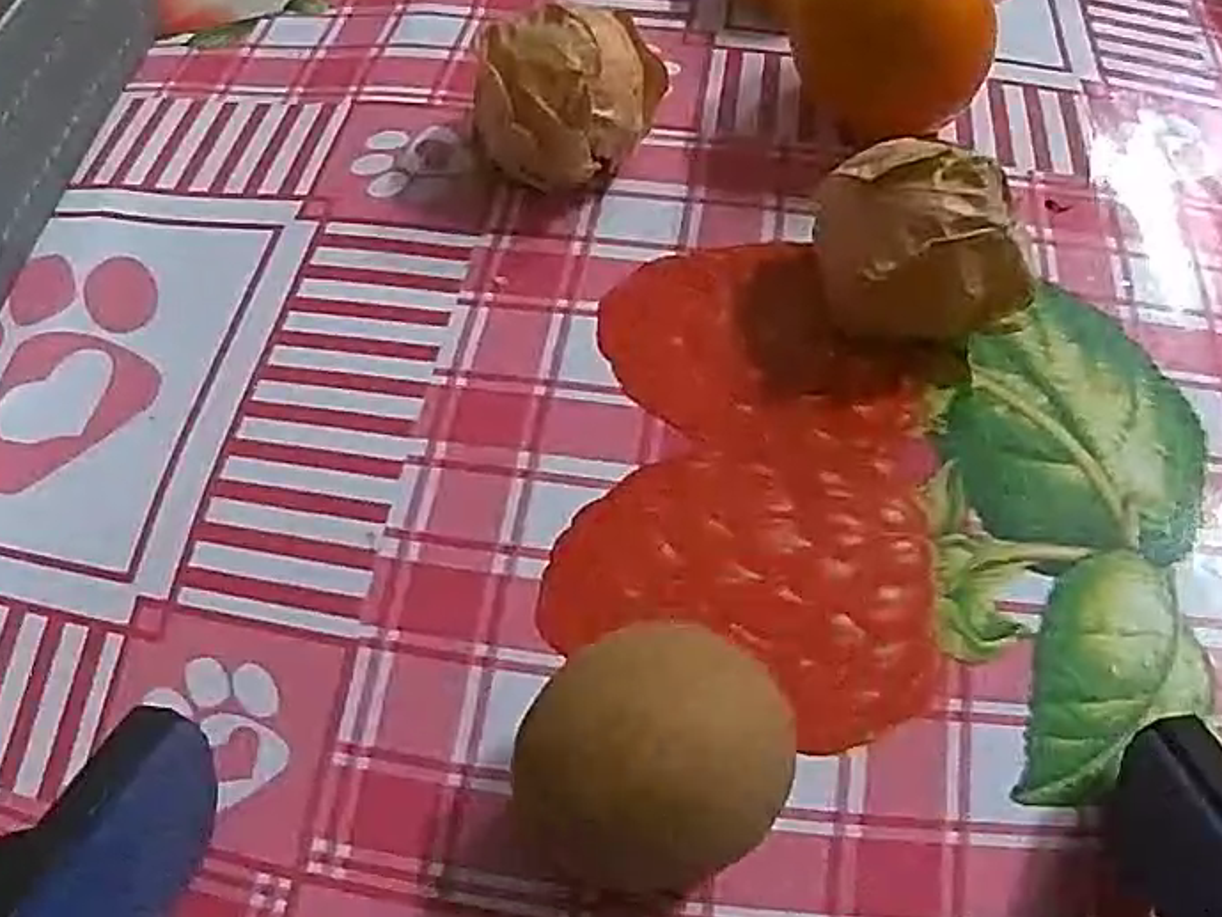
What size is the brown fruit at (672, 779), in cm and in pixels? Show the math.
Physical size ≈ 2.5 cm
Edges: (560, 668), (746, 853)
Size in the image = √((746 - 560)² + (853 - 668)²) = 262 px
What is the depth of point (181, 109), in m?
0.181
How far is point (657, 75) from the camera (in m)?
0.161
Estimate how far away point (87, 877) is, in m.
0.078
